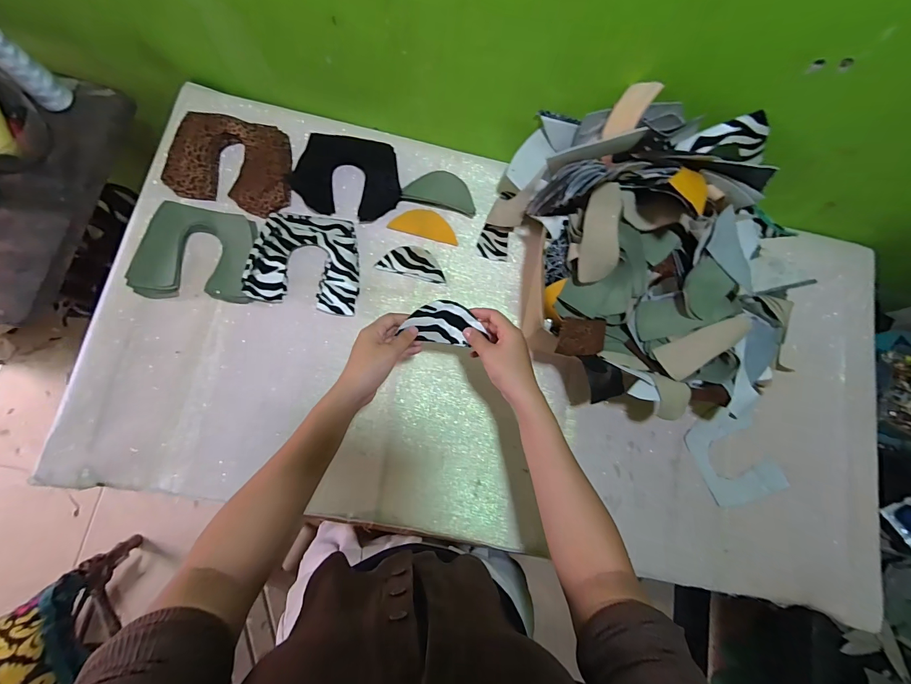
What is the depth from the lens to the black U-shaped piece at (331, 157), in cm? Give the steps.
Opposite edges: (290, 184), (400, 184)
Real span parallel to the image plane ≈ 17.2 cm
Apparent span = 400 - 290 = 110 px
Focal length ≈ 390 px
Distance = focal length · real span / apparent span = 390 · 17.2 / 110 = 61.0 cm
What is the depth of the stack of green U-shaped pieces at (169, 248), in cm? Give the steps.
Opposite edges: (134, 254), (249, 254)
Real span parallel to the image plane ≈ 16.6 cm
Apparent span = 249 - 134 = 115 px
Distance = focal length · real span / apparent span = 390 · 16.6 / 115 = 56.3 cm
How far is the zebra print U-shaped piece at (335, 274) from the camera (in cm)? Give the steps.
Opposite edges: (243, 270), (359, 271)
Real span parallel to the image plane ≈ 17.4 cm
Apparent span = √((359 - 243)² + (271 - 270)²) = 116 px
Distance = focal length · real span / apparent span = 390 · 17.4 / 116 = 58.5 cm
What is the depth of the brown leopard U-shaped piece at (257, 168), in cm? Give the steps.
Opposite edges: (167, 157), (291, 190)
Real span parallel to the image plane ≈ 19.6 cm
Apparent span = √((291 - 167)² + (190 - 157)²) = 128 px
Distance = focal length · real span / apparent span = 390 · 19.6 / 128 = 59.7 cm
